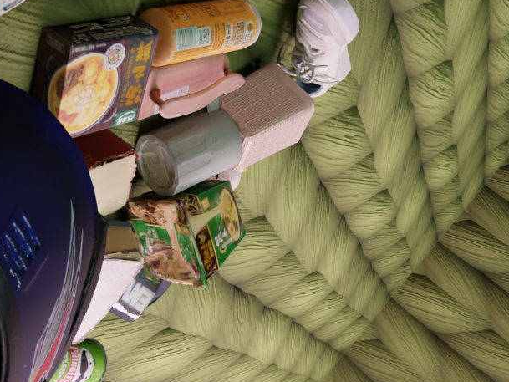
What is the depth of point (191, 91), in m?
0.806
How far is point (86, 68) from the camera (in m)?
0.718
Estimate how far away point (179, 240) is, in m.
0.896
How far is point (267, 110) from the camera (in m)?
0.934
